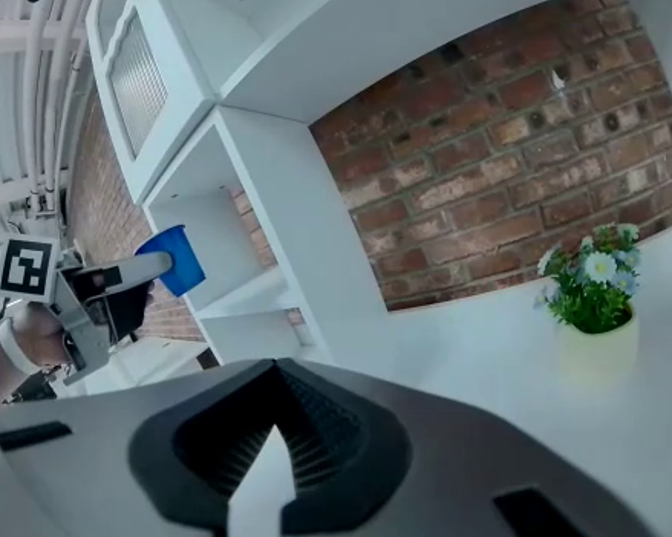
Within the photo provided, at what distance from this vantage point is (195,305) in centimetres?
39.2

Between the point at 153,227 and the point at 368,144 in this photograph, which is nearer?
the point at 153,227

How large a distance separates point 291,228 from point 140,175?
0.30 m

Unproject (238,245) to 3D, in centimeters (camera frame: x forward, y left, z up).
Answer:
(52.1, 23.6, 5.5)

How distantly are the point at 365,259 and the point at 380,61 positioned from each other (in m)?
0.34

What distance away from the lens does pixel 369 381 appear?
0.290ft

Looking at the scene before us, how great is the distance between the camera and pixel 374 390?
8.1 cm

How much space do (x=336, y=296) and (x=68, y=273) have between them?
32.0 centimetres

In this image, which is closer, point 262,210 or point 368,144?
point 262,210

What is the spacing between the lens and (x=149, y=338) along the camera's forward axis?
4.559 ft

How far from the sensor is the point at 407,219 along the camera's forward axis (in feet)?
1.64

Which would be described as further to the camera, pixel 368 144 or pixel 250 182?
pixel 368 144

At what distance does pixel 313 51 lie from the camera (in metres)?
0.20

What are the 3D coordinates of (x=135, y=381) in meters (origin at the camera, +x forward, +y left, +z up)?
(0.767, 0.896, -0.570)

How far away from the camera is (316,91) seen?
0.29 metres

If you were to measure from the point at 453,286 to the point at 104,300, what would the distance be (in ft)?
2.07

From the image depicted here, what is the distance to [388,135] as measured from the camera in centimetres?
44.1

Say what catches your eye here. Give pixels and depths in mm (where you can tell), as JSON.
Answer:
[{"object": "plant", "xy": [596, 291]}, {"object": "cup", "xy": [178, 259], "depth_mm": 228}]
